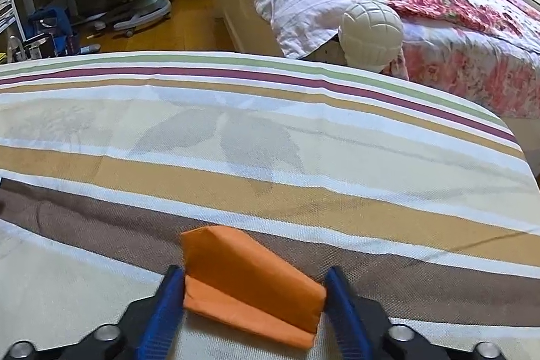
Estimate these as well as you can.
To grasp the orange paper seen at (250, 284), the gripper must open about 3.2 cm.
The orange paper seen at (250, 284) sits 10.8 cm from the camera.
